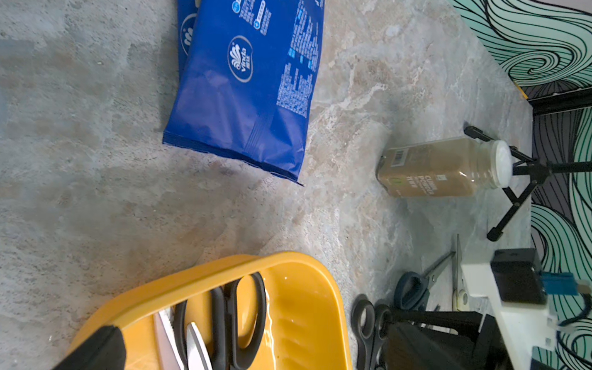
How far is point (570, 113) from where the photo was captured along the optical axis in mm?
749

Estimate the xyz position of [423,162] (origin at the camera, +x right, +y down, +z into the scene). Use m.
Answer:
(0.123, -0.021, 0.298)

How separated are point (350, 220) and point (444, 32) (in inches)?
13.50

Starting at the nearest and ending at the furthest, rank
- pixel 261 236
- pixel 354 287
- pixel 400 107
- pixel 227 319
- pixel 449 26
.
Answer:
1. pixel 227 319
2. pixel 261 236
3. pixel 354 287
4. pixel 400 107
5. pixel 449 26

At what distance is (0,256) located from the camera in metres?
0.12

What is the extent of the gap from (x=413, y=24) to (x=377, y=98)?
0.14m

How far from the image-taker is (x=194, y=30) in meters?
0.16

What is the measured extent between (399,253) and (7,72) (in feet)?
1.25

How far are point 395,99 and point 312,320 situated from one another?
27.1 cm

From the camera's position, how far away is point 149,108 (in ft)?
0.56

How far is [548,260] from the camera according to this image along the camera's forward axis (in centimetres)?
73.3

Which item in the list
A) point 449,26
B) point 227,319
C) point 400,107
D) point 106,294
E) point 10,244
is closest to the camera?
point 10,244

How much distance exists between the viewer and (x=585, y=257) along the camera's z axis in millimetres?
699

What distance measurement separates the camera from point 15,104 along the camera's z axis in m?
0.12

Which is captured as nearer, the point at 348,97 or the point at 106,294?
the point at 106,294

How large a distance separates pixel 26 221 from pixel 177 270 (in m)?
0.09

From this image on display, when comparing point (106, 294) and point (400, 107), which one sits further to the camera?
point (400, 107)

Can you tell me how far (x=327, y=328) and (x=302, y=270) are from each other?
44 mm

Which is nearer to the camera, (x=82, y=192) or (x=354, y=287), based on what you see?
(x=82, y=192)

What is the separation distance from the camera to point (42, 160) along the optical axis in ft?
0.43

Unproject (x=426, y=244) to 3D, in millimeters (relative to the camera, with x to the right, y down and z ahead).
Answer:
(169, 74, 403)

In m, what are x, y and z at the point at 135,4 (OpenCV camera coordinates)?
(-0.104, -0.109, 0.166)

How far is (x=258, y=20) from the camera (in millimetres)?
188
